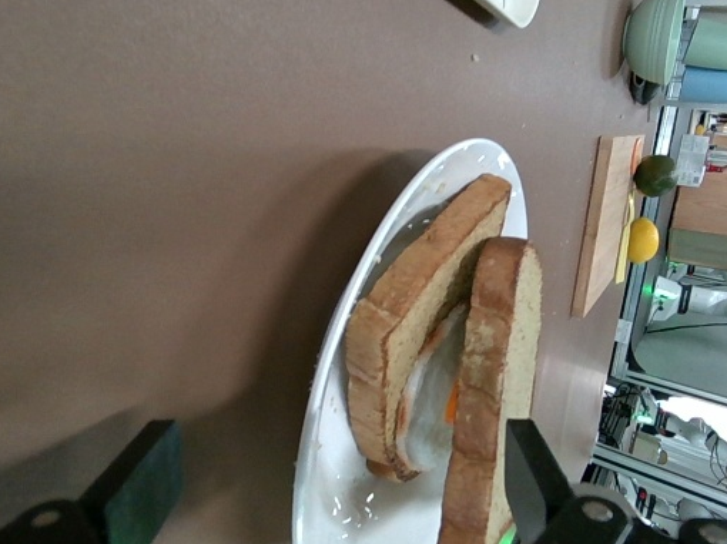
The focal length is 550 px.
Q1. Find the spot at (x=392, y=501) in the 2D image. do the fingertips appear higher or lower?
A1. higher

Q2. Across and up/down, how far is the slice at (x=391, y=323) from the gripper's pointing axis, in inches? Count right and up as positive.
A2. 0.6, 1.0

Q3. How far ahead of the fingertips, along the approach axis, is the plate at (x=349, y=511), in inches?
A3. 2.7

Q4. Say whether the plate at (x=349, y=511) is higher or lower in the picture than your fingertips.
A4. lower

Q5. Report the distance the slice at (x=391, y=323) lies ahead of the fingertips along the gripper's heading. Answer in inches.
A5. 1.1

